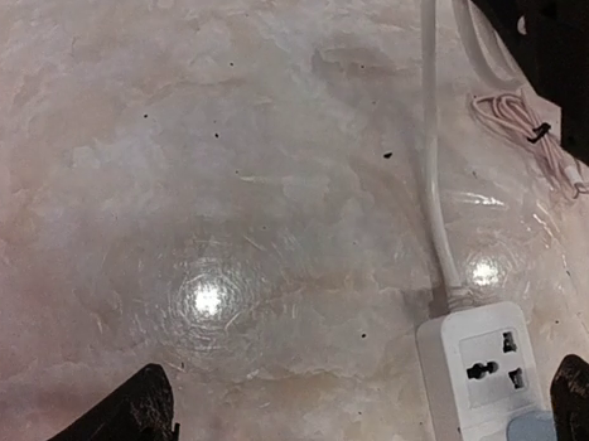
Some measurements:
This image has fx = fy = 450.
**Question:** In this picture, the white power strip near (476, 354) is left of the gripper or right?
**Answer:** Right.

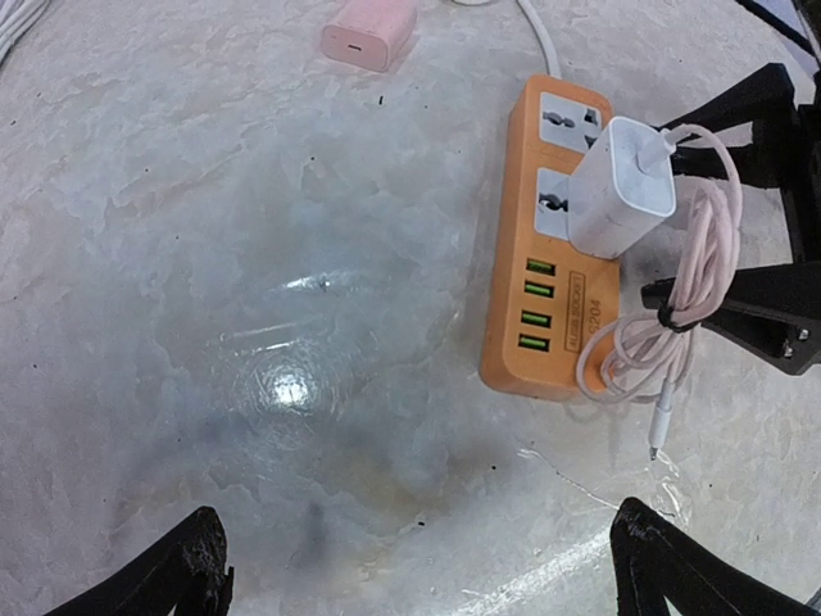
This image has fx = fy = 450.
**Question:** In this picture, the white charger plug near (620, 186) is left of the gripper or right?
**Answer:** Right.

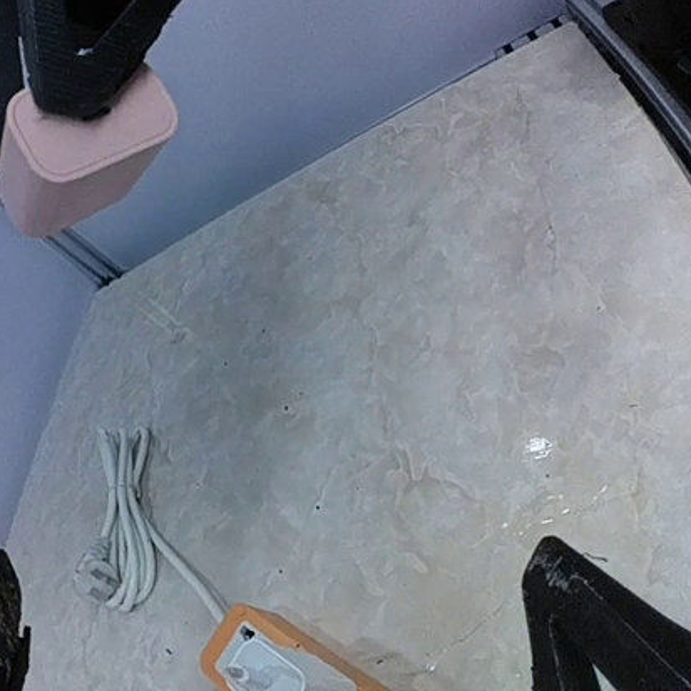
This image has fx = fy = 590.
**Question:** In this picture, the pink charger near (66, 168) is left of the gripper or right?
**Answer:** Left.

